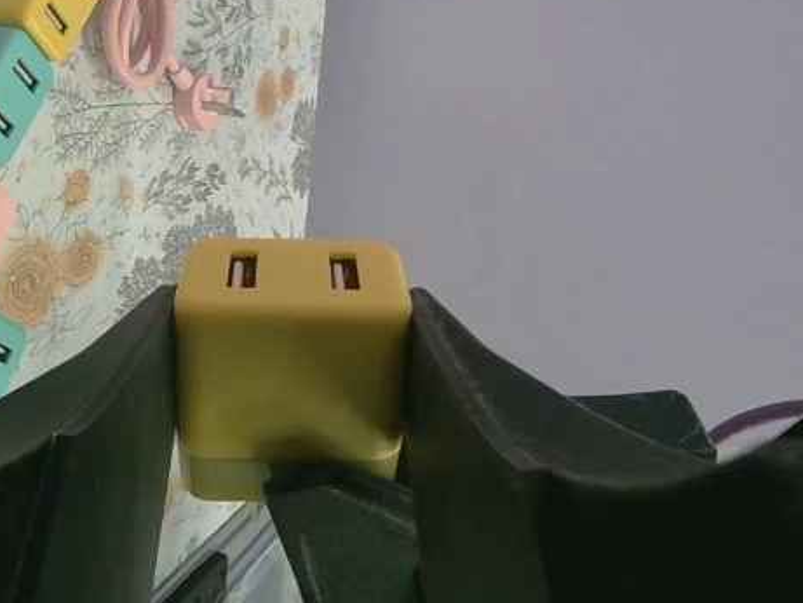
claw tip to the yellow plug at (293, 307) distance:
0.027 m
